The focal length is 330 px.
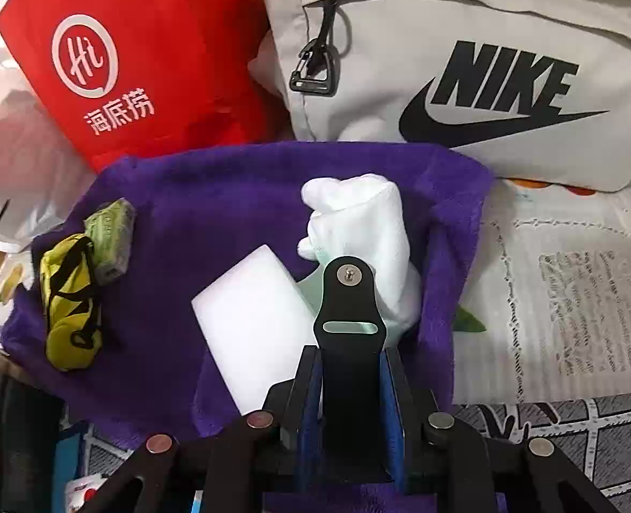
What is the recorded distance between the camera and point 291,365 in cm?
12.5

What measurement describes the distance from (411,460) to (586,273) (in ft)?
0.579

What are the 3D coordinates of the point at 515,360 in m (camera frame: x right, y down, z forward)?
(0.103, 0.054, 0.144)

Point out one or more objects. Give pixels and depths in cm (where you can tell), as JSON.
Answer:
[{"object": "white glove", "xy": [360, 225], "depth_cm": 13.7}, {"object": "white sponge block", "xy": [252, 316], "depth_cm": 14.2}, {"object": "yellow mesh pouch", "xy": [70, 316]}, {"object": "green tissue pack", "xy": [110, 230], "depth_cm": 23.9}, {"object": "grey Nike bag", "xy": [478, 58], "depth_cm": 14.8}]

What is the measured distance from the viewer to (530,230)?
184 millimetres

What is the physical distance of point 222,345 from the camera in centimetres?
14.2

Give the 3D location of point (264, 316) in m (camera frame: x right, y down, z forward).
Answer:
(-0.022, 0.026, 0.140)

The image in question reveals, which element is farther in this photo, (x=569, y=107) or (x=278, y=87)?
(x=278, y=87)

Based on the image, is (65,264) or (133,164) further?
(133,164)

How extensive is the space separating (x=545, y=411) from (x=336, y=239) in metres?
0.129

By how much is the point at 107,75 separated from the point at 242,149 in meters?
0.141

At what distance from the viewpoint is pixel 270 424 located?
0.077 meters

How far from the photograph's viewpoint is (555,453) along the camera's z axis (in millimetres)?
54

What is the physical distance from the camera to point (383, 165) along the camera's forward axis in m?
0.200

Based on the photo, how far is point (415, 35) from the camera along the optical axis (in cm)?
15.4

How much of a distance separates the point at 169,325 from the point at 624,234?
0.328 m

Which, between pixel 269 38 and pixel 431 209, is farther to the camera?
pixel 269 38

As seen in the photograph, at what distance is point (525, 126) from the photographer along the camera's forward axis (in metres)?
0.165
